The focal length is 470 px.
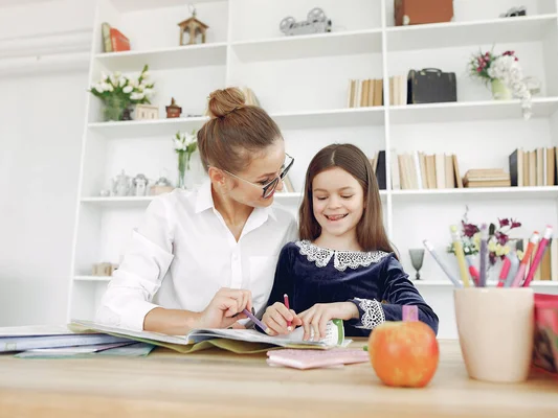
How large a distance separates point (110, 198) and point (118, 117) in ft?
1.96

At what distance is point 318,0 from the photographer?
3.43 meters

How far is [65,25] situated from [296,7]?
1.91 m

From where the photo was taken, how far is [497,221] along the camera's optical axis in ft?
9.67

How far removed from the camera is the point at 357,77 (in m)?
3.27

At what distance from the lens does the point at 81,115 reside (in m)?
3.81

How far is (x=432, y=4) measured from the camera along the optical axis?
295 cm

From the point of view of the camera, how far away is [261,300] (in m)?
1.59

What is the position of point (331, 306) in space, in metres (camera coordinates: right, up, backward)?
(0.12, -0.22, -1.05)

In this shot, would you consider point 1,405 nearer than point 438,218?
Yes

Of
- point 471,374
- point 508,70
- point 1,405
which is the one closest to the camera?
point 1,405

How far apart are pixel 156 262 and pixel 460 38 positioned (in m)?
2.53

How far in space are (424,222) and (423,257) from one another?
276 mm

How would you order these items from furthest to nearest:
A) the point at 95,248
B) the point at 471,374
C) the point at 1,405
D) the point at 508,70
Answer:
1. the point at 95,248
2. the point at 508,70
3. the point at 471,374
4. the point at 1,405

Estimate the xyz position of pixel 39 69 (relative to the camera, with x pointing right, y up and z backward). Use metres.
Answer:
(-1.98, 1.15, -3.90)

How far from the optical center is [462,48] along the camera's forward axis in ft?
10.3

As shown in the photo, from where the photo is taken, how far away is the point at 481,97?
122 inches

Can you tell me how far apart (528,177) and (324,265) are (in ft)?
5.97

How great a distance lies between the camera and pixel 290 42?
3101 millimetres

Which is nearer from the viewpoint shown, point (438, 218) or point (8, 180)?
point (438, 218)

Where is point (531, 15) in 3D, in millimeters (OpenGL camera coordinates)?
(1628, 1253, -3039)

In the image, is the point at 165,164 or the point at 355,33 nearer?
the point at 355,33

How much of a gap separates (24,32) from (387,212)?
3.35 m
